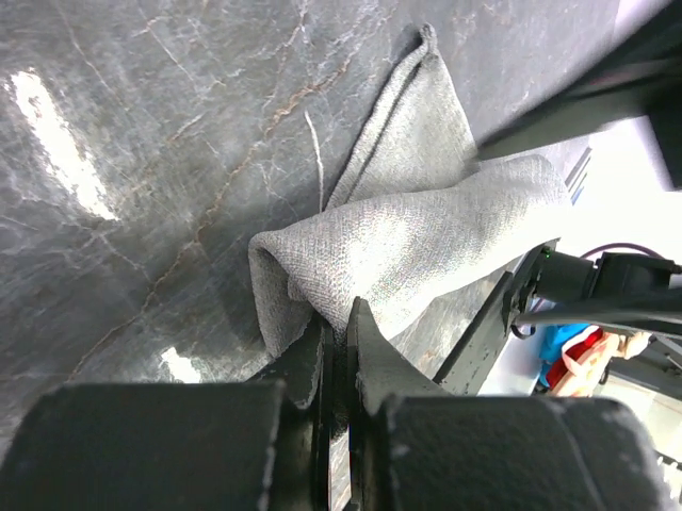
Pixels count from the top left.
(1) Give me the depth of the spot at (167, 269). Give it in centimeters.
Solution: 11.5
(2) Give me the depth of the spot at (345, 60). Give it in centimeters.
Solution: 14.8
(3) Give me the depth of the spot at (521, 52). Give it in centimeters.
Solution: 29.2
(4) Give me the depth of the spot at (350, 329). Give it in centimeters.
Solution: 11.2
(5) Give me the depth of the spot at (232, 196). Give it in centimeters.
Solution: 12.6
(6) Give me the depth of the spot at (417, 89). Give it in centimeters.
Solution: 19.1
